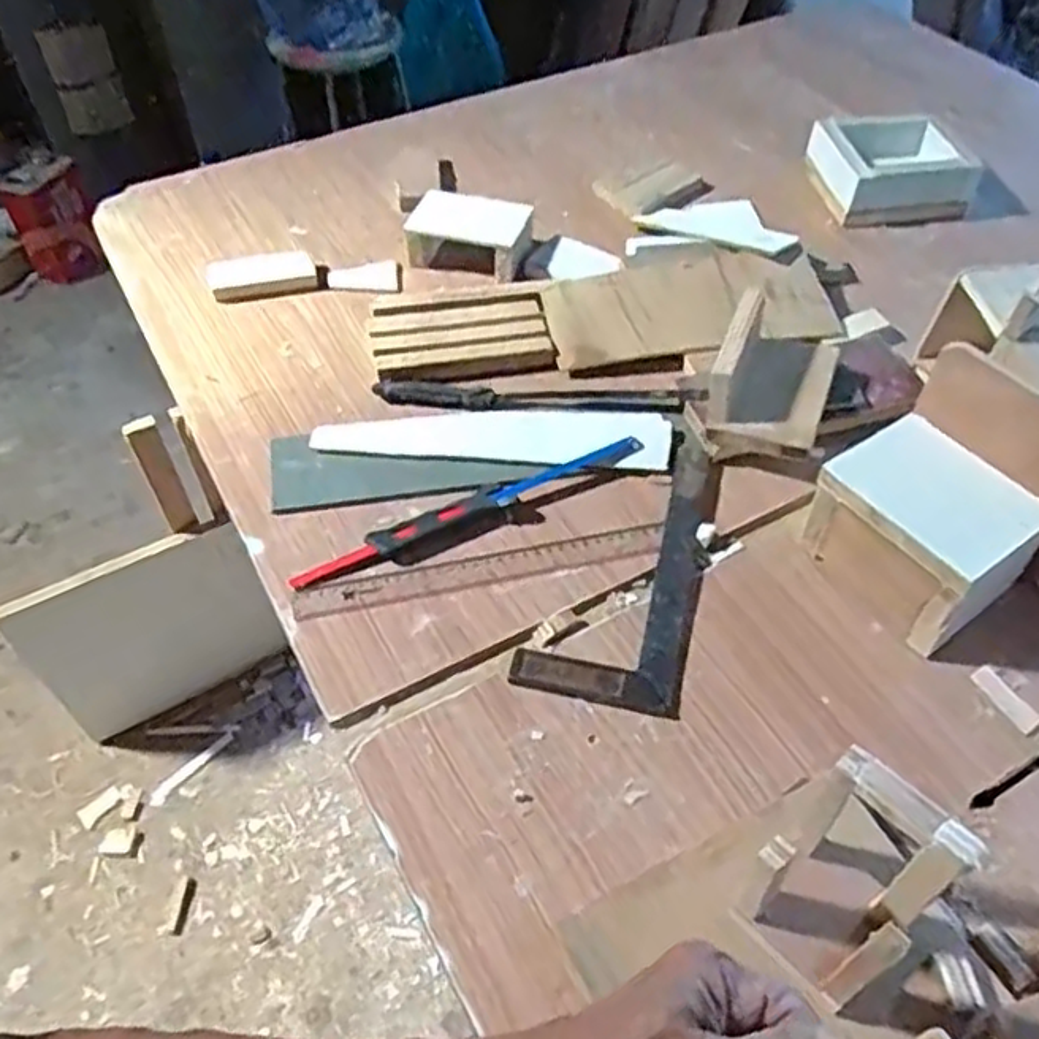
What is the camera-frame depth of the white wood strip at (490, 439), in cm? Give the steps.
Edges: (316, 427), (671, 448)
Actual size parallel to the image plane ≈ 30.9 cm
Apparent size = √((671 − 316)² + (448 − 427)²) = 356 px
Focal length ≈ 900 px
Distance from the camera = focal length × actual size ÷ apparent size = 900 × 30.9 ÷ 356 = 78.1 cm
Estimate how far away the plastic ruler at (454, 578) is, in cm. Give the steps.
Edges: (290, 603), (659, 538)
Actual size parallel to the image plane ≈ 29.2 cm
Apparent size = √((659 − 290)² + (603 − 538)²) = 375 px
Distance from the camera = focal length × actual size ÷ apparent size = 900 × 29.2 ÷ 375 = 70.1 cm
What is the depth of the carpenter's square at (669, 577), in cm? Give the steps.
Edges: (688, 428), (625, 710)
Actual size parallel to the image plane ≈ 22.8 cm
Apparent size = √((688 − 625)² + (710 − 428)²) = 289 px
Distance from the camera = focal length × actual size ÷ apparent size = 900 × 22.8 ÷ 289 = 71.0 cm
